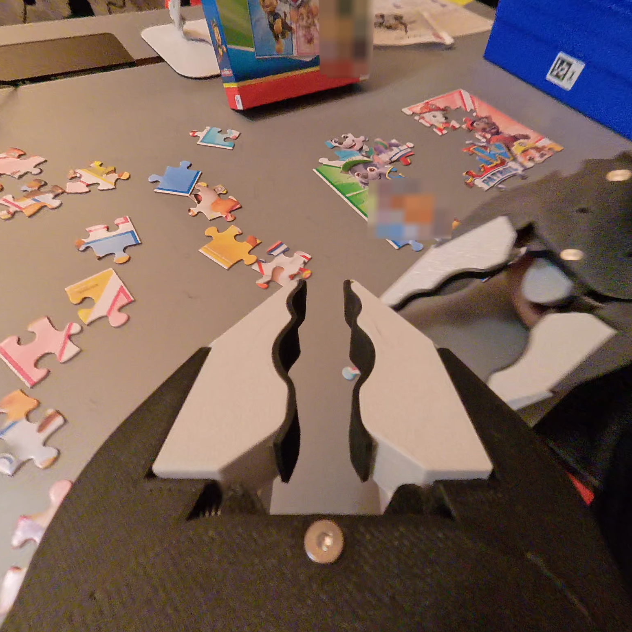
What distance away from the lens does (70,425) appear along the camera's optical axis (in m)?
0.196

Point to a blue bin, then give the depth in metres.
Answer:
(594, 41), 0.392 metres

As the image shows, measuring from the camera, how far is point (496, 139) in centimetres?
39.0

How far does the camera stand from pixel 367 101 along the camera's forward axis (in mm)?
421

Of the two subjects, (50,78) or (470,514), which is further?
(50,78)

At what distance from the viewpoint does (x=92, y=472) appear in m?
0.065

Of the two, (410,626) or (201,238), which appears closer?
(410,626)

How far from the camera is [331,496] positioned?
0.181 m

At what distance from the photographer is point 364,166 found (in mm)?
347

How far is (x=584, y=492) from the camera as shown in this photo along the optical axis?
19.1 cm

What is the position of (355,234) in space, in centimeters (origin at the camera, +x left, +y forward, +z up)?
(-3.6, 29.2, 7.3)

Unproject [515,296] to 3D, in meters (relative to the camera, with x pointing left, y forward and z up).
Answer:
(-0.134, 0.214, 0.013)

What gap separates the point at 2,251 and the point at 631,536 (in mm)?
449

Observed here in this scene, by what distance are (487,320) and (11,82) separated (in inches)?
22.55

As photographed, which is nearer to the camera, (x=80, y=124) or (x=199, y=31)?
(x=80, y=124)

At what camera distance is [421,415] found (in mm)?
74

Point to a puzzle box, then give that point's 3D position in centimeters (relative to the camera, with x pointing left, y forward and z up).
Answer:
(278, 6), at (3.7, 33.7, 31.4)

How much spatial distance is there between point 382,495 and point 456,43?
2.283 feet

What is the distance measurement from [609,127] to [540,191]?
40.7 cm
